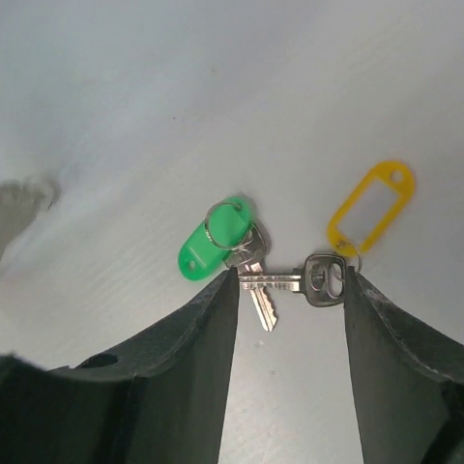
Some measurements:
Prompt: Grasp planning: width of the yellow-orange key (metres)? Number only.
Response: 0.02

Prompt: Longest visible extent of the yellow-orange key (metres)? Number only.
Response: 0.05

